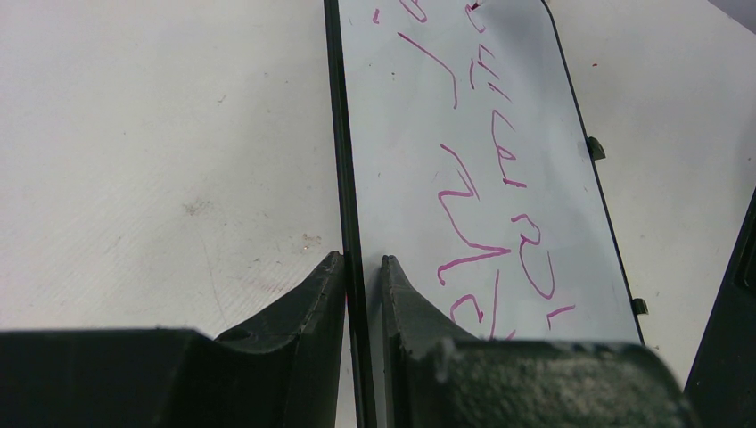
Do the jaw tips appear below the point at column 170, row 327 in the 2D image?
No.
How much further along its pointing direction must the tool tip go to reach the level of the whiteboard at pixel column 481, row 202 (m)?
0.059 meters more.
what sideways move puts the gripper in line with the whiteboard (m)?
Approximately 0.062 meters to the right.
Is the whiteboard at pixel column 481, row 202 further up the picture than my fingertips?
Yes.
